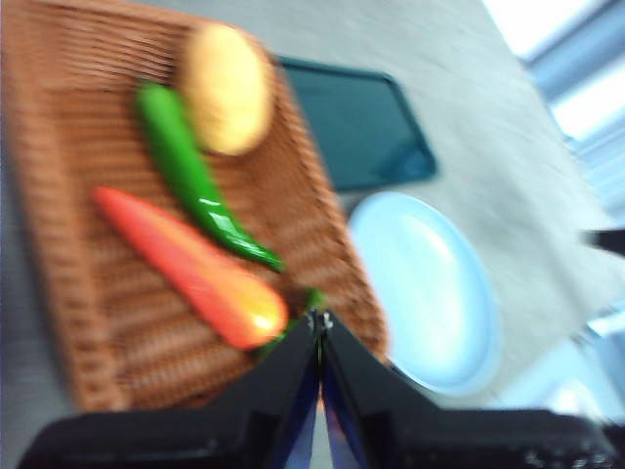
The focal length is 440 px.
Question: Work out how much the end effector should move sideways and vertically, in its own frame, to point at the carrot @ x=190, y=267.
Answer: The gripper should go 79 mm to the left and 42 mm down.

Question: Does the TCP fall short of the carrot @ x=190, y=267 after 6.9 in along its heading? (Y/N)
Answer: N

